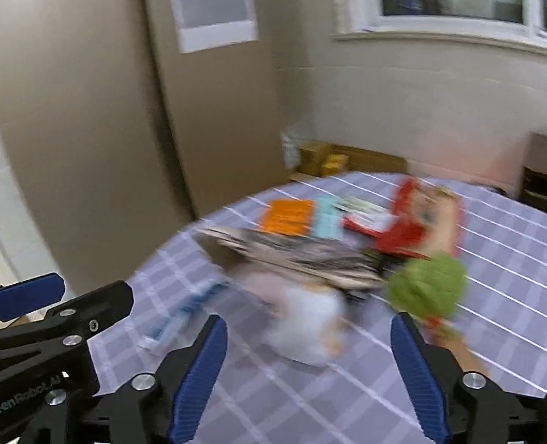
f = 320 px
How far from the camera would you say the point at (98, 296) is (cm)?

12.4 cm

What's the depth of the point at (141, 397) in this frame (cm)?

6.7 cm

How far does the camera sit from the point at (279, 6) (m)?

1.297 m

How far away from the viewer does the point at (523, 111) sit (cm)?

78.5 cm

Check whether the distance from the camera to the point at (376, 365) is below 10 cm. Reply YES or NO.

NO

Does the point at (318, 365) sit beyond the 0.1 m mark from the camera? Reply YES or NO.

YES

